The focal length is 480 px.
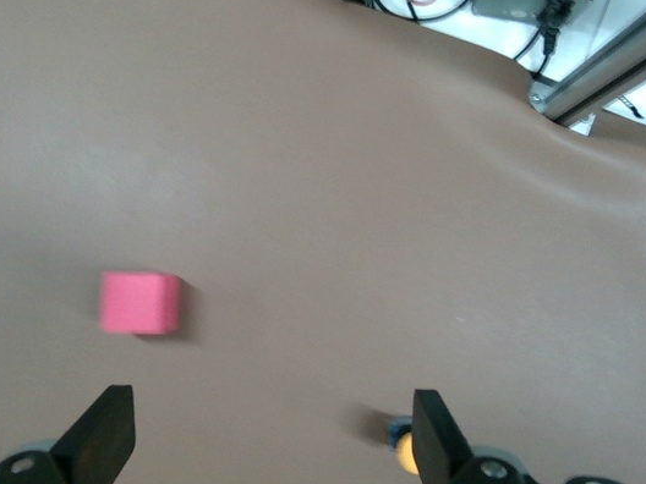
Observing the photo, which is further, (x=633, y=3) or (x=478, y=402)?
(x=633, y=3)

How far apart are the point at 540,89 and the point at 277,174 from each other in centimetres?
31.8

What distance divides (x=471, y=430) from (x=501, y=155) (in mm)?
309

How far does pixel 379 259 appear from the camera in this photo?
1.761ft

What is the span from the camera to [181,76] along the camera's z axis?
1.800 ft

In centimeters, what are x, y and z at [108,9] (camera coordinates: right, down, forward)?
(-25.9, -28.2, 55.4)

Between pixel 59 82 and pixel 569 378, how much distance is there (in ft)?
2.218

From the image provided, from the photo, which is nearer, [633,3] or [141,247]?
[141,247]

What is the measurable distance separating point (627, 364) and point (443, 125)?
0.335 metres

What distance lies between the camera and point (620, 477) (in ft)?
1.716

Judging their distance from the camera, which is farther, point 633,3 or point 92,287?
point 633,3

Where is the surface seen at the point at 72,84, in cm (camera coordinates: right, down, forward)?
(-29.7, -18.7, 54.5)

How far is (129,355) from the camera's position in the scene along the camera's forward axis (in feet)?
1.704

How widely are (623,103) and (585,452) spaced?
1.301 ft

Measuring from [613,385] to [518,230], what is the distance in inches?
7.79

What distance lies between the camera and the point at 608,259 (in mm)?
544

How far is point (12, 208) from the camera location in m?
0.530

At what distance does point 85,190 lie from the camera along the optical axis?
0.534 m

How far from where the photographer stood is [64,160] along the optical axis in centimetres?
53.7

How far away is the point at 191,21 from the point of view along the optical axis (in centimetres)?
55.5

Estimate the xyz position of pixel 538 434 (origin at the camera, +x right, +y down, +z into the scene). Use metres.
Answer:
(0.235, 0.210, 0.525)
